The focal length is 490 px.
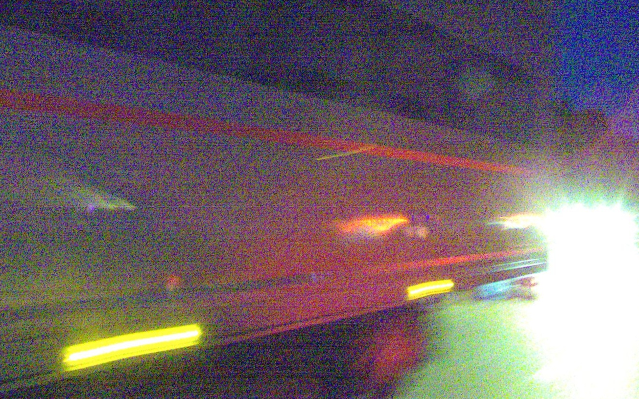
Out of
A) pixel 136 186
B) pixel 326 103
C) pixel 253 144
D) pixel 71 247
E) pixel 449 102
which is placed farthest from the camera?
pixel 449 102

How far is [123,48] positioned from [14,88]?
20.1 inches

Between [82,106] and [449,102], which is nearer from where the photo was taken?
[82,106]

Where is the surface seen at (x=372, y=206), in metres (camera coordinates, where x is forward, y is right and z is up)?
(3.48, 0.37, -0.05)

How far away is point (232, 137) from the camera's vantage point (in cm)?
257

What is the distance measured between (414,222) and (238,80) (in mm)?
1878

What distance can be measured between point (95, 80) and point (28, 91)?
285 mm

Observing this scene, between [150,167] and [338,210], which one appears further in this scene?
[338,210]

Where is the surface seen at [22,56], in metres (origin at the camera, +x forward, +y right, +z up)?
(1.79, -1.16, 0.54)

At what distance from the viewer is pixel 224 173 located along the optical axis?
8.27ft

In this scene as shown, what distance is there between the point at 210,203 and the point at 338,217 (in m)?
1.02

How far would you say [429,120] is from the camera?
4.00 meters

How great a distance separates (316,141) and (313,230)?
1.77 ft

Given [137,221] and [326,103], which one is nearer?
[137,221]

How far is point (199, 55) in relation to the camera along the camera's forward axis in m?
2.41

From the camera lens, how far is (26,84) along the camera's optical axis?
71.1 inches

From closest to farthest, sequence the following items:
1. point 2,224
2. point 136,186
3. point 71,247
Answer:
point 2,224 → point 71,247 → point 136,186

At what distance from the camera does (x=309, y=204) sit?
3040 millimetres

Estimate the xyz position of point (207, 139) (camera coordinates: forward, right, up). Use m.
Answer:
(2.47, -0.58, 0.30)

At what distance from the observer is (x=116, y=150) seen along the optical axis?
208 centimetres

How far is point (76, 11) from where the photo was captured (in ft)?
6.32

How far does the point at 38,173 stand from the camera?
1.84 m

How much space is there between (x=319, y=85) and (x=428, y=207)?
1.52 m
